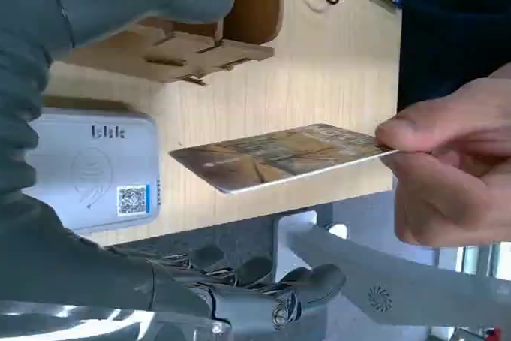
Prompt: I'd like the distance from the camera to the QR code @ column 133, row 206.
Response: ~24.3 cm

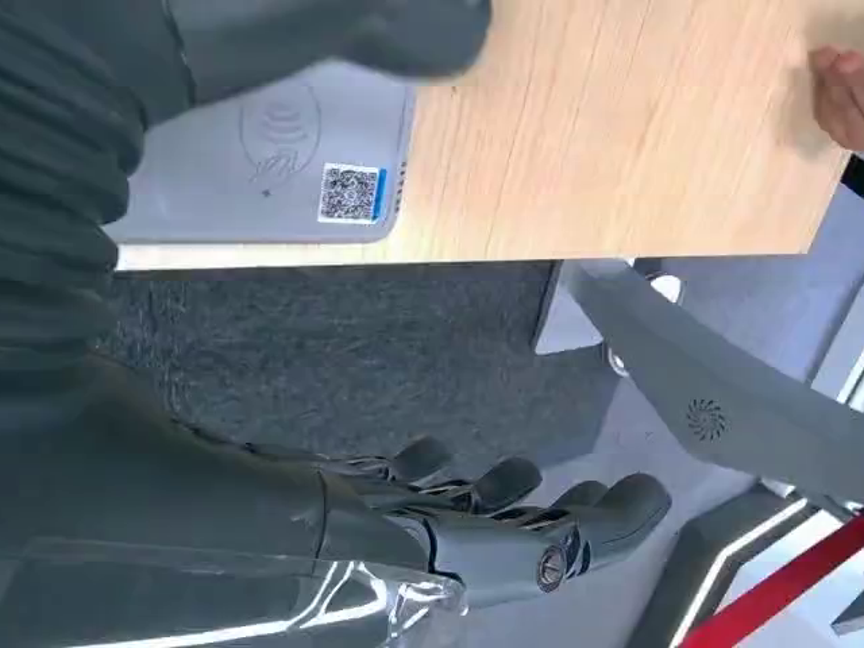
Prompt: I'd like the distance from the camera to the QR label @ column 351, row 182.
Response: ~21.6 cm

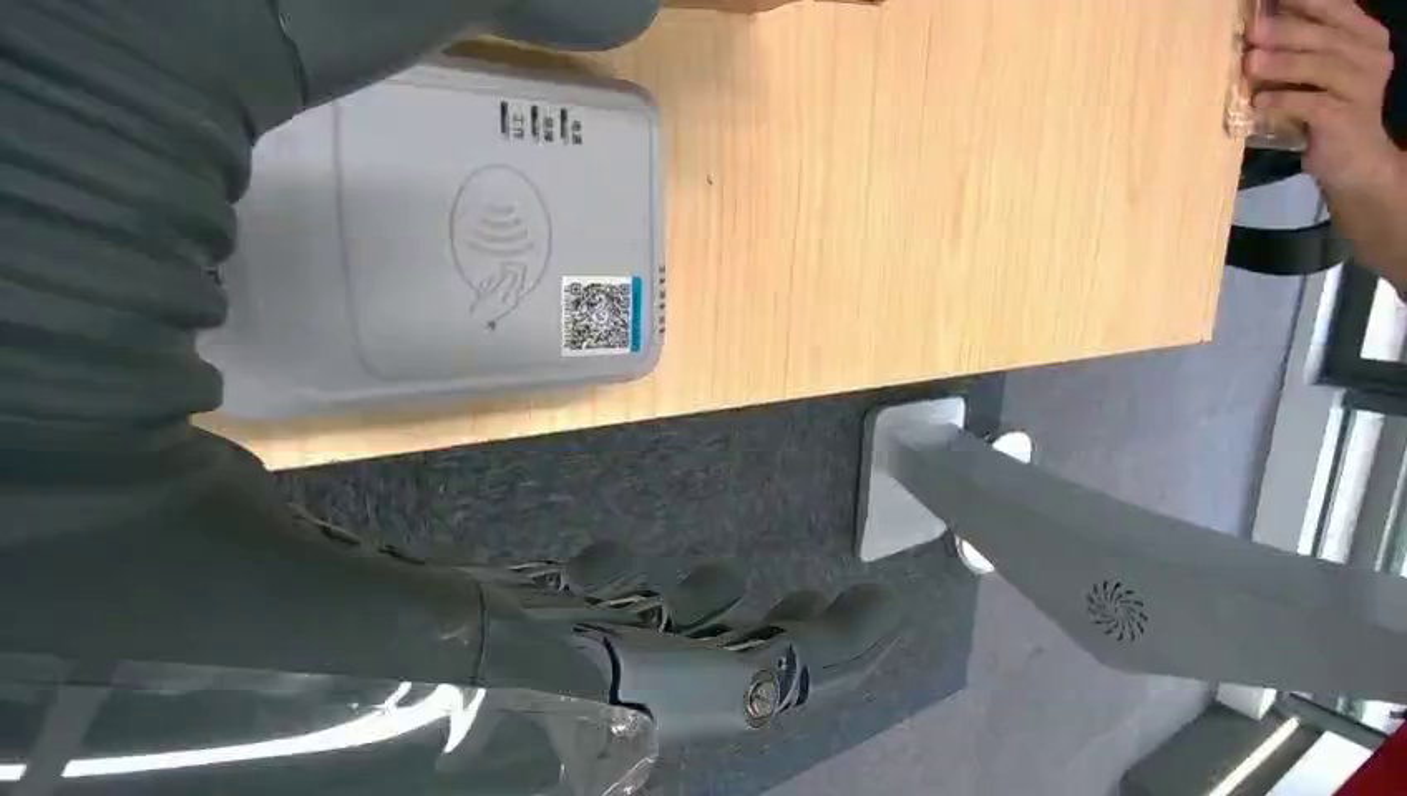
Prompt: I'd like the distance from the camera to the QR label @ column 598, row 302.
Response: ~20.2 cm

